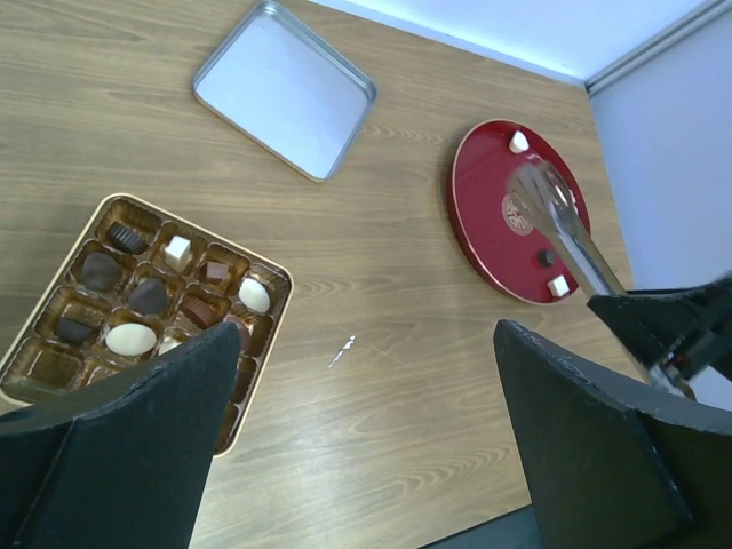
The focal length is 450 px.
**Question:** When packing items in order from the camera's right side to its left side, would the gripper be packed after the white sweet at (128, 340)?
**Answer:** no

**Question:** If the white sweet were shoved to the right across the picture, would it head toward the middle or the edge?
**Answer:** the middle

